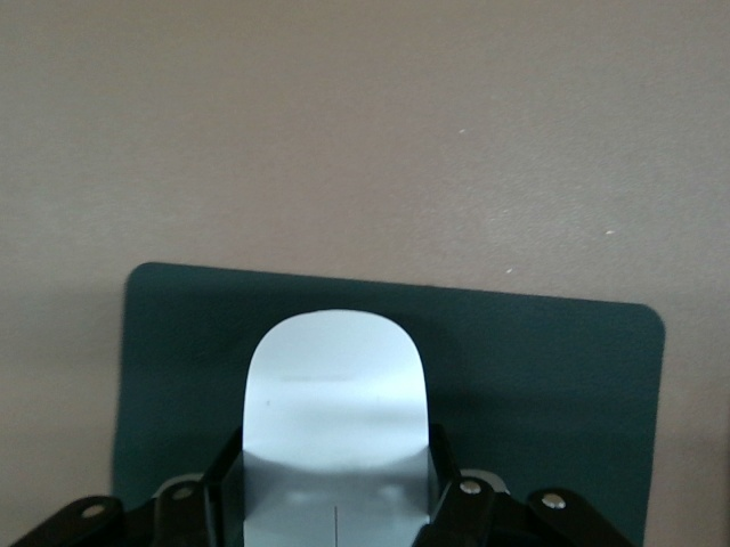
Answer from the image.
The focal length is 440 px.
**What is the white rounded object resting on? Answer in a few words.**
A dark green mat

**what is distance between the white mouse located at 335,399 and the surface at 157,123
No need to be exact. Spell it out.**
One hundred twenty millimetres.

**Estimate the distance that separates the surface at 323,100 and the surface at 573,194. No need to be exact. Spell it out.**
Ninety-six millimetres.

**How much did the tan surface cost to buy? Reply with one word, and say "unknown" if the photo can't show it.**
Unknown

**The surface at 549,501 or the white mouse located at 335,399, farther from camera?**
The white mouse located at 335,399.

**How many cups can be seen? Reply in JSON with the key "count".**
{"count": 0}

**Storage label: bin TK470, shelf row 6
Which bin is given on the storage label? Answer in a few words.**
Bin TK470

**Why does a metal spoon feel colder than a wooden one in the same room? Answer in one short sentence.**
Metal conducts heat away from your hand faster than wood does.

